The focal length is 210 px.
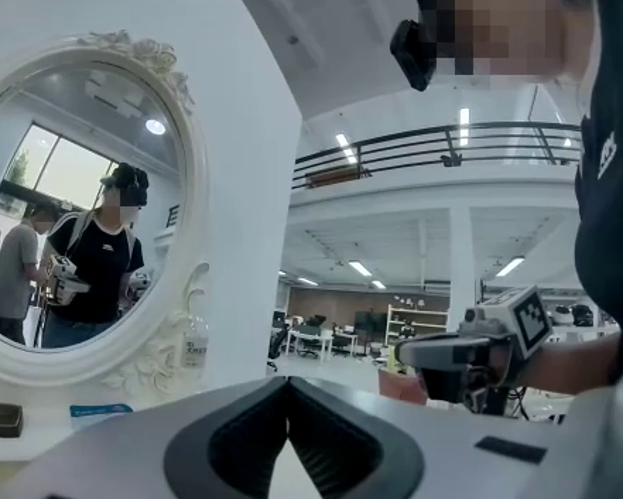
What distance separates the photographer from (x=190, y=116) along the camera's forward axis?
418 mm

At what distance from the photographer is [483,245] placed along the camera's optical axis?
9.658ft

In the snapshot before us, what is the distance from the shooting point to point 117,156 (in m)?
0.322

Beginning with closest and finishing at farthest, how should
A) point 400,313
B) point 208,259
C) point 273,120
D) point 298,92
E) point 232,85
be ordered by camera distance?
point 208,259, point 232,85, point 273,120, point 298,92, point 400,313

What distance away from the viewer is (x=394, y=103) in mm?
4122

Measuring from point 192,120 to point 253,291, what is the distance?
0.511m

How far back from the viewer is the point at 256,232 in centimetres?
68.2

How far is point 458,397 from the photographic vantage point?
0.674 feet

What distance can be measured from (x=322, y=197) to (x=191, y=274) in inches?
108.41

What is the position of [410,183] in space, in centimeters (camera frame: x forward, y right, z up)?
(247.2, 118.9, 80.8)

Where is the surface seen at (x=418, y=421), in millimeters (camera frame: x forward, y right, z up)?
(50, 35, -51)

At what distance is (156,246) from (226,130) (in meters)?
0.398

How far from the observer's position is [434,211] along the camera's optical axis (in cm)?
238.5

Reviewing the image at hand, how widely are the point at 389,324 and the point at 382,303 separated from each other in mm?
580

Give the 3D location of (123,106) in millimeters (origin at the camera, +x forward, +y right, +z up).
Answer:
(317, -387, 325)

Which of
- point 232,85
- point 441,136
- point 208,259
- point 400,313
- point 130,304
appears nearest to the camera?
point 130,304

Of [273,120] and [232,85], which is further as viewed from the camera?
[273,120]

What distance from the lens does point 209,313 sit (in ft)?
1.626

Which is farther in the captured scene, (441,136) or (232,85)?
(441,136)

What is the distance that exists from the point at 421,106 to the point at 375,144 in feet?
6.395

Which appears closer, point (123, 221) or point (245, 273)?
point (123, 221)

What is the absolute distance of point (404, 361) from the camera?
20.8 cm

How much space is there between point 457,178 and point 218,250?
2.667 metres
